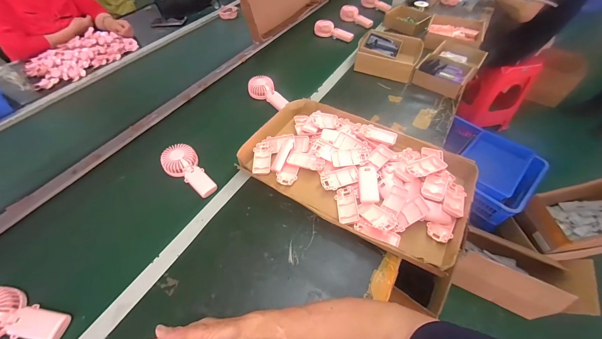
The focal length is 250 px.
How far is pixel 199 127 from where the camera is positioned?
907mm

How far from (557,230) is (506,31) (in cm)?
105.5

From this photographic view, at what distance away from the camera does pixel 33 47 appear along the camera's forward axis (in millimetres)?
1067

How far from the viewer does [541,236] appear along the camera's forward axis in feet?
3.56

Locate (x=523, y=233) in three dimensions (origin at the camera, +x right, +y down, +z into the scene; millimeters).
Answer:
(1014, 293, 1156)

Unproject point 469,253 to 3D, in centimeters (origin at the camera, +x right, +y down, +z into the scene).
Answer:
(70.8, 35.3, 106.6)

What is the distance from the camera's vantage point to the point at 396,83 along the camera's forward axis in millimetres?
911

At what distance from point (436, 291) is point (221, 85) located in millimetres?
1127

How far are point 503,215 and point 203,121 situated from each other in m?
1.28

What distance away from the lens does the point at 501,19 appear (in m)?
1.39

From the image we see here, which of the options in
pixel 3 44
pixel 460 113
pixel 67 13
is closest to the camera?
pixel 3 44

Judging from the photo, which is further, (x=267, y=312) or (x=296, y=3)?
(x=296, y=3)

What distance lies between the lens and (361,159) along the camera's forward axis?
2.110 ft

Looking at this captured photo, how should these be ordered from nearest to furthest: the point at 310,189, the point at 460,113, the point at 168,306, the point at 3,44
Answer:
the point at 168,306 → the point at 310,189 → the point at 3,44 → the point at 460,113

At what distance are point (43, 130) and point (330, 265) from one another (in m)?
1.09

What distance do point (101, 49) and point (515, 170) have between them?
6.190ft

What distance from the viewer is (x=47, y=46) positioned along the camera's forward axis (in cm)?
108.9

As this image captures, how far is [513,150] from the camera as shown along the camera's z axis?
122.0cm

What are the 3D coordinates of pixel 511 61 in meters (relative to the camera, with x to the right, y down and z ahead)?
(1.181, -0.603, 1.419)

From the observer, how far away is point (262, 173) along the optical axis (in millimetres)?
637

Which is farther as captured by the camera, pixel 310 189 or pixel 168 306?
pixel 310 189

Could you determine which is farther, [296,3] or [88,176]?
[296,3]

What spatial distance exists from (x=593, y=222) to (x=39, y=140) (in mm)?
2298
